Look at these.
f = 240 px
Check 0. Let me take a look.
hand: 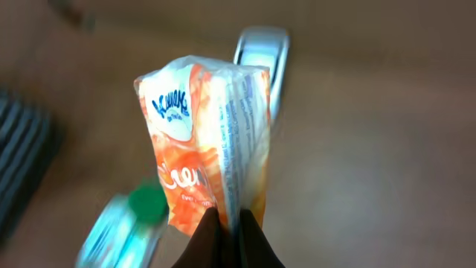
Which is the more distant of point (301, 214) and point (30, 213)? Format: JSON {"value": "point (30, 213)"}
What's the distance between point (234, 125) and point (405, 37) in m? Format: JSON {"value_m": 0.408}
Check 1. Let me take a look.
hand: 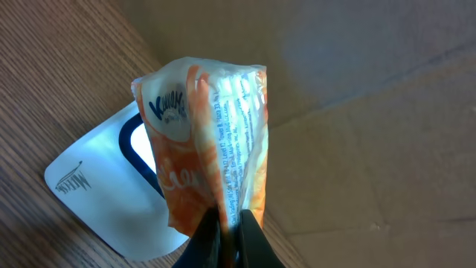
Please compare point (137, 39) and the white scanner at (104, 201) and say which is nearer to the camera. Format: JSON {"value": "white scanner at (104, 201)"}
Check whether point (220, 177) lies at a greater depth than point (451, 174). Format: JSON {"value": false}
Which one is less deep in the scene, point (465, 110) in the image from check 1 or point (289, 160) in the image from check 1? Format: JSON {"value": "point (465, 110) in the image from check 1"}
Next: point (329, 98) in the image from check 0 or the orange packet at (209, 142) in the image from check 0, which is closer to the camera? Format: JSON {"value": "orange packet at (209, 142) in the image from check 0"}
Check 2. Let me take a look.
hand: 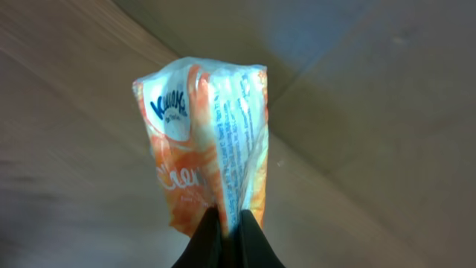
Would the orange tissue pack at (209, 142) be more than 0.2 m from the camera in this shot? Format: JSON {"value": false}
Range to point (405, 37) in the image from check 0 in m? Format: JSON {"value_m": 0.362}
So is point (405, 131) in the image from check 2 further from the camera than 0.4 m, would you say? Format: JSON {"value": false}
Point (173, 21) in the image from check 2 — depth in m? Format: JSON {"value_m": 0.366}
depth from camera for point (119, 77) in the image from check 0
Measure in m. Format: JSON {"value_m": 0.606}
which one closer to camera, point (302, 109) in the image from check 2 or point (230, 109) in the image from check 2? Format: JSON {"value": "point (230, 109) in the image from check 2"}
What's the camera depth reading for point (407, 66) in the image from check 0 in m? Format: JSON {"value_m": 0.386}
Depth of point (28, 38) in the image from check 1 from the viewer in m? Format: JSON {"value_m": 0.183}
